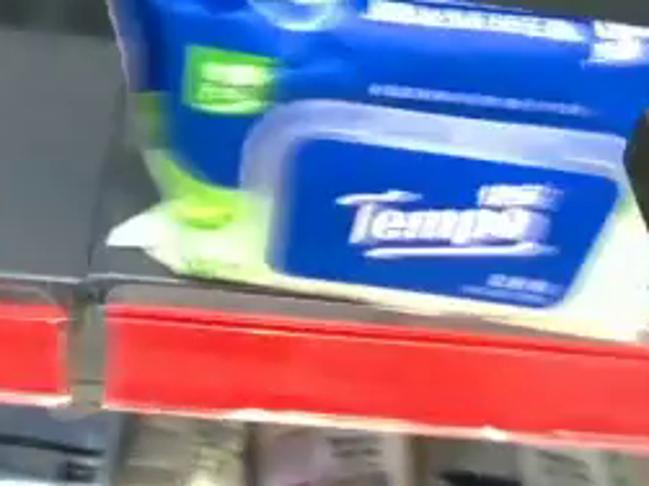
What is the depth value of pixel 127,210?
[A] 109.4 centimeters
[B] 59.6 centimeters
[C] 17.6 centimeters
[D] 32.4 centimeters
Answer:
D
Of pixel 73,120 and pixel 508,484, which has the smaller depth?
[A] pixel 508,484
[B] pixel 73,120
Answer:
B
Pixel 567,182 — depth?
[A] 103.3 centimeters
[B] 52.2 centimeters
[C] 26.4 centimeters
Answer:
C
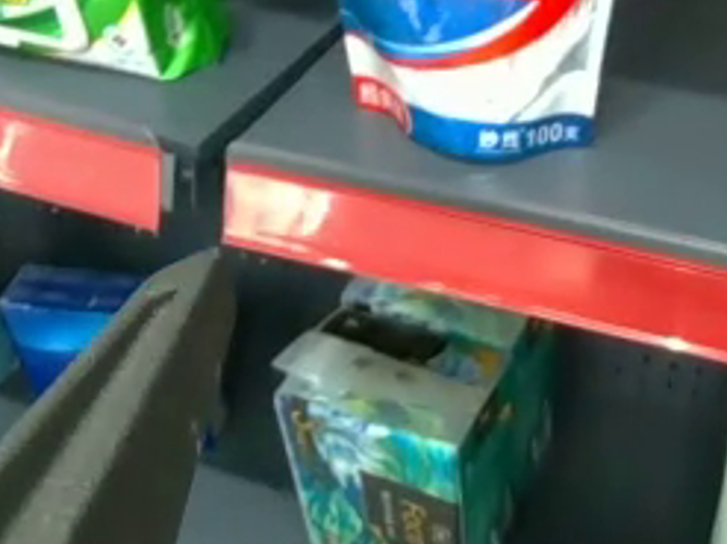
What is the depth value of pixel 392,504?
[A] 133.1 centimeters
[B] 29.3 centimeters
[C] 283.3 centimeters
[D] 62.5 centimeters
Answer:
D
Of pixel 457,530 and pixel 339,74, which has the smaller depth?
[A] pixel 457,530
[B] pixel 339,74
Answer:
B
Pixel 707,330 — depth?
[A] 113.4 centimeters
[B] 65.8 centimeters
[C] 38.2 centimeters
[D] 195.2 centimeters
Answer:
C
